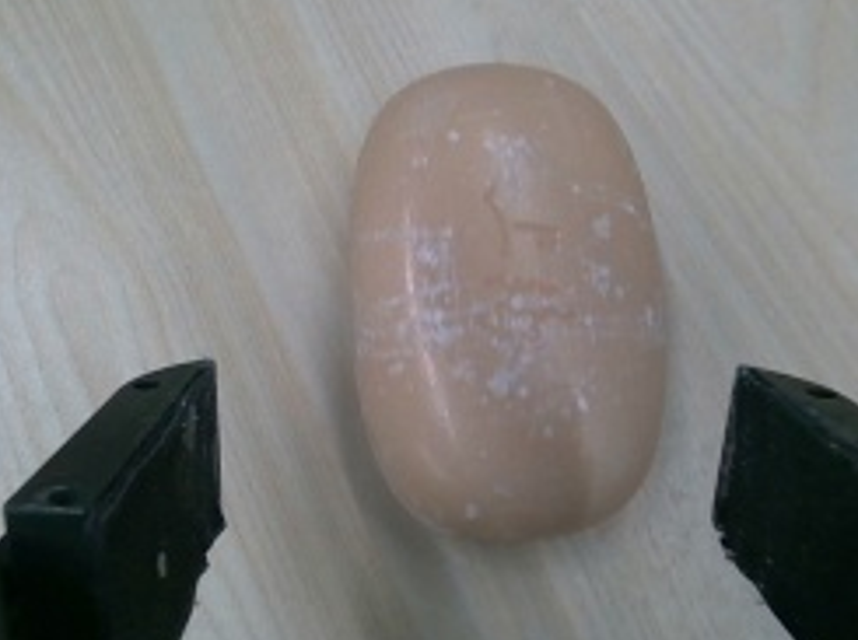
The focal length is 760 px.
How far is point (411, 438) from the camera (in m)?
0.13
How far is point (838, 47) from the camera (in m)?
0.17
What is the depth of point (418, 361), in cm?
13.0
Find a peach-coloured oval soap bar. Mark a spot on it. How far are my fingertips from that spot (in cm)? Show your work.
Where the fingertips would meet: pixel (454, 411), depth ≈ 11.2 cm
Peach-coloured oval soap bar: pixel (506, 274), depth ≈ 13.2 cm
Ahead = object depth − fingertip depth = 13.2 − 11.2 = 2.0 cm
Right of the fingertips ≈ 1.1 cm
Down from the fingertips ≈ -2.2 cm
Distance = √(ahead² + right² + down²) = √(2.0² + 1.1² + (-2.2)²) = 3.2 cm
